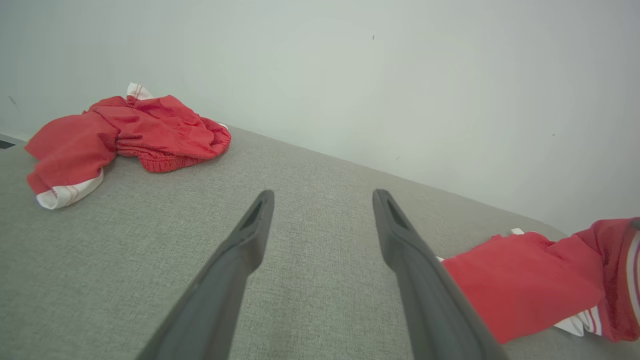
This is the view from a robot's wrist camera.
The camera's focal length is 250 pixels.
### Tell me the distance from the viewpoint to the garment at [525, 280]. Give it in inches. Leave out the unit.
9.7

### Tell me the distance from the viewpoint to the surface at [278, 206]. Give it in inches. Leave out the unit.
11.4

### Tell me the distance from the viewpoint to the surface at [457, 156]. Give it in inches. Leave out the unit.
26.8

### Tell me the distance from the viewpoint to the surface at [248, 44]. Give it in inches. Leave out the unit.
21.9

